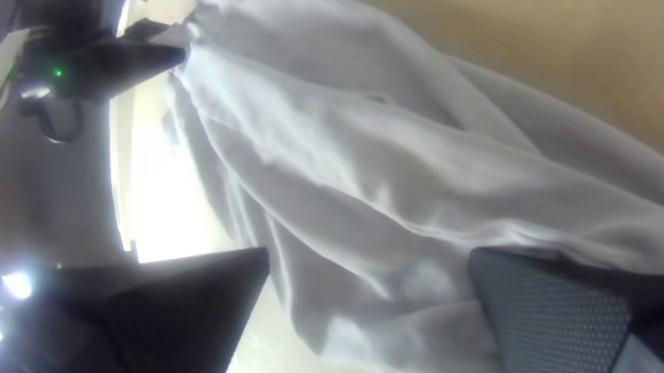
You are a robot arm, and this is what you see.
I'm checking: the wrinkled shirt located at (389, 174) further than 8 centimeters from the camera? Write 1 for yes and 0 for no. 1
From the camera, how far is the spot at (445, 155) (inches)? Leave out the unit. 4.0
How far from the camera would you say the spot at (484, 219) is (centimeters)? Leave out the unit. 9.3
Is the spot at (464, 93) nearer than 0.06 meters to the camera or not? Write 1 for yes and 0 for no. 0
